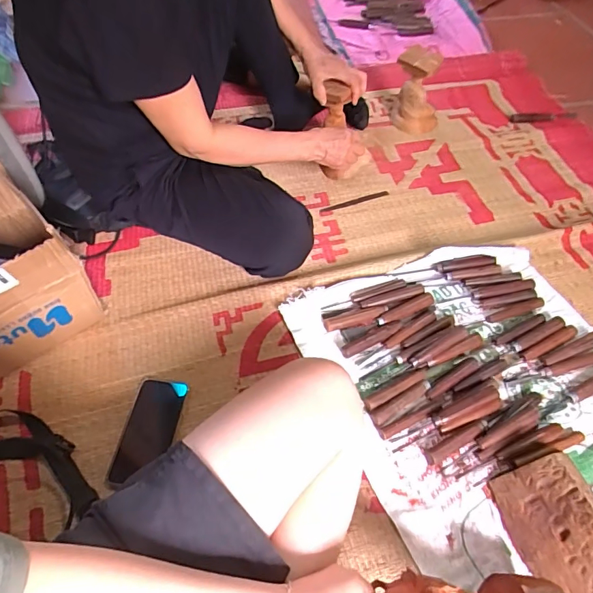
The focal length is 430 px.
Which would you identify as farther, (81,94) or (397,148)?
(397,148)

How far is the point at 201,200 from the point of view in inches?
29.11

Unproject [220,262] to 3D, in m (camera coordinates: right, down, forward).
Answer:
(-0.145, -0.064, 0.821)

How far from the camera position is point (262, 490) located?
453 millimetres

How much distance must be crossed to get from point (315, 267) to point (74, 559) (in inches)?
23.58

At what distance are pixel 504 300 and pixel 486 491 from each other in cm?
33.6

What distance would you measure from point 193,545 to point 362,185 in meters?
0.789

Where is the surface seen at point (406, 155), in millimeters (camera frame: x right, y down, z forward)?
(265, -341, 1037)

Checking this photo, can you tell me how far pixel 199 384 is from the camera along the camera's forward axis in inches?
26.93

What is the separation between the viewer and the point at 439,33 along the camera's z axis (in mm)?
1430

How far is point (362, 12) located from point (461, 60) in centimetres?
45.0

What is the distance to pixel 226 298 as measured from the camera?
0.756 meters

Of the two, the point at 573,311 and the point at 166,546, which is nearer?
the point at 166,546

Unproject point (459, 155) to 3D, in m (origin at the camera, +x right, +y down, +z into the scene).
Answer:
(0.395, -0.342, 1.046)

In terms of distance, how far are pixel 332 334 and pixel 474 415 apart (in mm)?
251

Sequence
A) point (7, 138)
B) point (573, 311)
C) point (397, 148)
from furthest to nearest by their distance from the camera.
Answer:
1. point (397, 148)
2. point (573, 311)
3. point (7, 138)

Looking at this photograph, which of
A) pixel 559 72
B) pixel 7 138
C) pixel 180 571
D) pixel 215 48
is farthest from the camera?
pixel 559 72

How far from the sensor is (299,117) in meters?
1.083

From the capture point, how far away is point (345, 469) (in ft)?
1.580

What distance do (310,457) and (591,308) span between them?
0.615m

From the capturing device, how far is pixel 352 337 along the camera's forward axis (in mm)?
734

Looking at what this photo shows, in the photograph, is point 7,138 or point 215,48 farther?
point 215,48

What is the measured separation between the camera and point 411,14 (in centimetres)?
149.4
